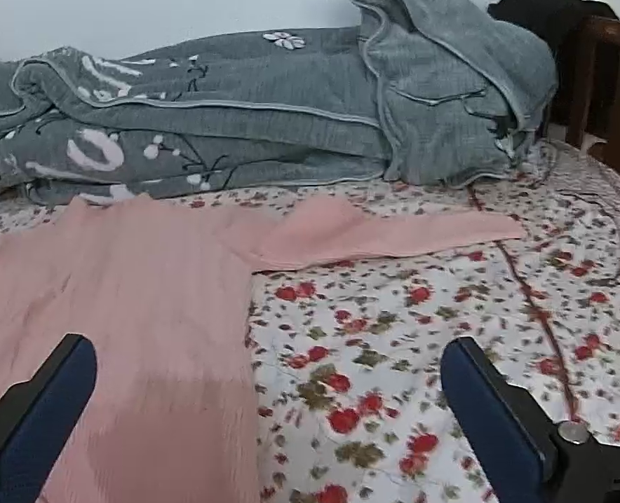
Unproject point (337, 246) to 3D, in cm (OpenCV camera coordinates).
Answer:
(3.1, -0.6, 49.4)

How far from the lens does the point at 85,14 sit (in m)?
0.759

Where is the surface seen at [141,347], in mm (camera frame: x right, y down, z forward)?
(-146, 86, 354)

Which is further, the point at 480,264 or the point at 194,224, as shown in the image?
the point at 194,224

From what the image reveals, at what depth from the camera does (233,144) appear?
63.6cm

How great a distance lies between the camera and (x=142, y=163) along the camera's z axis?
2.034 ft

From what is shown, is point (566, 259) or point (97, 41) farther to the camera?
point (97, 41)

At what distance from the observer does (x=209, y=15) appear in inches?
32.22

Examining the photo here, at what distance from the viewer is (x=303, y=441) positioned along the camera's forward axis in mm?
280

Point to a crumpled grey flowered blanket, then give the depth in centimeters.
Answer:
(156, 134), 61.7 centimeters

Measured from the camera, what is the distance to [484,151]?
0.589m

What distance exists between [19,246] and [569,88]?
969 mm

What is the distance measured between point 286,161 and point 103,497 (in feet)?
1.803

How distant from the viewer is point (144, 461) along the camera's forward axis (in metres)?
0.262

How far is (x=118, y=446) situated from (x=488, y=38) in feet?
2.301

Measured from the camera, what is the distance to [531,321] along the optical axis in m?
0.372

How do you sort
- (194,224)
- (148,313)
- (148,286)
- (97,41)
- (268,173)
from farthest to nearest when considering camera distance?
(97,41), (268,173), (194,224), (148,286), (148,313)

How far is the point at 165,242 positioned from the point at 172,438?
301mm
